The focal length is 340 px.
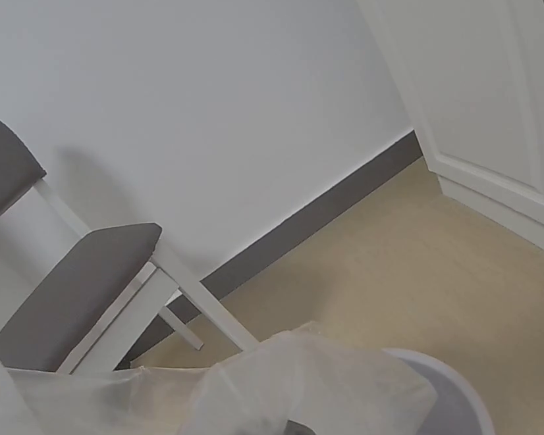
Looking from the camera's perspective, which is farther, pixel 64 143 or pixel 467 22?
pixel 64 143

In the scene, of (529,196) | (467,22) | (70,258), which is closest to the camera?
(467,22)

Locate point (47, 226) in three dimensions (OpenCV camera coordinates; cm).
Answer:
(-58.8, 1.4, 79.3)

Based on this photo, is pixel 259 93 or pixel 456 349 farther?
pixel 259 93

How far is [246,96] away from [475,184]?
0.56m

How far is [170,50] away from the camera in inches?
29.12

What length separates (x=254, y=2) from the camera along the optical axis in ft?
2.43

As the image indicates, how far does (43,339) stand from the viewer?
0.36 meters

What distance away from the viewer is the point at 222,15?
0.74 m

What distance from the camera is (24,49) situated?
0.64 metres

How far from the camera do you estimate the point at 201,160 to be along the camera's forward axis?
0.85 m

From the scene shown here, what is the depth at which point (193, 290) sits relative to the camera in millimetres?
475

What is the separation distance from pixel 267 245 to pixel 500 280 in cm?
61.8

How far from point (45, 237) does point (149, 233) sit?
575 millimetres

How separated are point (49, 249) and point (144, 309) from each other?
22.99 inches

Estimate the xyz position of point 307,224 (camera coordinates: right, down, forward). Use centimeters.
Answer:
(10.6, 1.9, 99.6)

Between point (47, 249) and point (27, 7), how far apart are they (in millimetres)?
610

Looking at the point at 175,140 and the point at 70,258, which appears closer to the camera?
the point at 70,258

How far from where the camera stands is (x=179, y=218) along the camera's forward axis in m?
0.89

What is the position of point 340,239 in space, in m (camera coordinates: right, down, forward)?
(0.190, 0.061, 0.924)

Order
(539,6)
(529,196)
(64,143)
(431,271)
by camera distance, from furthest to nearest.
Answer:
(64,143) > (431,271) > (529,196) > (539,6)

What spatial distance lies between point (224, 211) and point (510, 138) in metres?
0.69

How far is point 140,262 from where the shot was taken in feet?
1.33
